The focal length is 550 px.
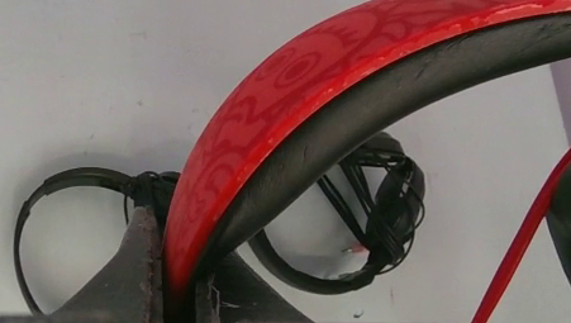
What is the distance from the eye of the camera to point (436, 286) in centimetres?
61.3

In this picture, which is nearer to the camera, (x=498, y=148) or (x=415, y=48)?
(x=415, y=48)

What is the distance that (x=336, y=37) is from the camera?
0.333 ft

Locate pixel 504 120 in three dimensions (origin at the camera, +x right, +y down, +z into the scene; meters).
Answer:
(0.269, -0.051, 0.739)

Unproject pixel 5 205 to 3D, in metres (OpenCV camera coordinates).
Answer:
(-0.229, 0.037, 0.414)

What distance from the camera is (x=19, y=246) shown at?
0.404m

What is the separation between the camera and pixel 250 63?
1.875 ft

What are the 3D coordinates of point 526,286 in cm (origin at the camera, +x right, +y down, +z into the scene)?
(27.0, 14.4, 67.8)

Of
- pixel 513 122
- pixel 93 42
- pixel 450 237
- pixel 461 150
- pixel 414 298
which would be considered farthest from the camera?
pixel 513 122

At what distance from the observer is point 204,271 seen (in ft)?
0.321

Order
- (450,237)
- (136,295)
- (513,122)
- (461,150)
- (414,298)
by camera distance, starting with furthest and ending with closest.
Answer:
(513,122), (461,150), (450,237), (414,298), (136,295)

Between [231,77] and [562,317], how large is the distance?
47.8cm

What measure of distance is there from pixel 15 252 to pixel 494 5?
39.8 centimetres

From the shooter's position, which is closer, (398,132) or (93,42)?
(93,42)

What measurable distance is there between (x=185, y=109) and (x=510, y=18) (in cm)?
44.5

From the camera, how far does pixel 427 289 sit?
23.88 inches

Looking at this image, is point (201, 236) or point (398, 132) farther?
point (398, 132)

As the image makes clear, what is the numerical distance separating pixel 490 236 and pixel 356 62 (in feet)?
2.057

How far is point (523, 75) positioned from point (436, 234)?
0.941 feet

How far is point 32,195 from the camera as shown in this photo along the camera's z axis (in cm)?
41.0

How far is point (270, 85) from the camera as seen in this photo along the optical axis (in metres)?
0.101

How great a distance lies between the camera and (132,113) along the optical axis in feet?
1.612

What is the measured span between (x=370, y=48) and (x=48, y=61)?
43.9cm
